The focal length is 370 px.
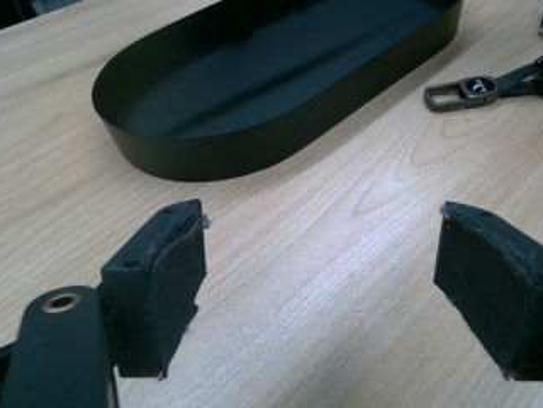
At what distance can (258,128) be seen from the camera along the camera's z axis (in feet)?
0.618

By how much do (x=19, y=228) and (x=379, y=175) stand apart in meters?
0.196

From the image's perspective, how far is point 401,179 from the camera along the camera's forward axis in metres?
0.188

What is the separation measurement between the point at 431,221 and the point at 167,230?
0.423 feet

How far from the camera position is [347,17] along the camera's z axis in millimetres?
316

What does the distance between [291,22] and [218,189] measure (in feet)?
0.653

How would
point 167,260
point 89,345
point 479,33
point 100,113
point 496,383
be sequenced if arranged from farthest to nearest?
point 479,33 → point 100,113 → point 496,383 → point 167,260 → point 89,345

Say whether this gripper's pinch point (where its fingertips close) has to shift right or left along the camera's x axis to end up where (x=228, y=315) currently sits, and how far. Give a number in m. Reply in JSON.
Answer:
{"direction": "left", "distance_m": 0.032}

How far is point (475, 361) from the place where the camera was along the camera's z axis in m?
0.127

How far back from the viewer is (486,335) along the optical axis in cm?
7.8

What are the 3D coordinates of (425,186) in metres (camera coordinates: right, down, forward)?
(0.078, -0.009, 0.183)

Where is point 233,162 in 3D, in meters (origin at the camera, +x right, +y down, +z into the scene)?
(-0.020, -0.022, 0.198)

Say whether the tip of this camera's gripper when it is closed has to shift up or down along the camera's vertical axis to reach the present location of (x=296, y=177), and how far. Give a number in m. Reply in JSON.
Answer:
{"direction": "up", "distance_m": 0.022}

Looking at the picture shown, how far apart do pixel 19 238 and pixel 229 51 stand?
202 millimetres

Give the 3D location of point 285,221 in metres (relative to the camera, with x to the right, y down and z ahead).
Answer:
(0.007, 0.009, 0.181)

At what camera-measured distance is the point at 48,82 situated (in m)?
0.318

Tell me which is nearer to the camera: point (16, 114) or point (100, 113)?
point (100, 113)

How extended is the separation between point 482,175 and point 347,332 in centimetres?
10.9

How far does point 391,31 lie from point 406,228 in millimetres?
197

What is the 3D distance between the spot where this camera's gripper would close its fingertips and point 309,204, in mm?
73

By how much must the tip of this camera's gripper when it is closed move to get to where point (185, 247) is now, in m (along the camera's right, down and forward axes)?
(-0.034, 0.002, -0.027)

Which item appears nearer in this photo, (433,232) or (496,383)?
(496,383)

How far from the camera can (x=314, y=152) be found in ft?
0.693

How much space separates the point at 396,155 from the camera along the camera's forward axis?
200mm

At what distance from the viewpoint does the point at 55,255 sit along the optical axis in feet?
0.615

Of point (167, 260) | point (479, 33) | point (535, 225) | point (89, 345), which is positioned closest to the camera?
point (89, 345)

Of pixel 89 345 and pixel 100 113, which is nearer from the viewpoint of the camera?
pixel 89 345
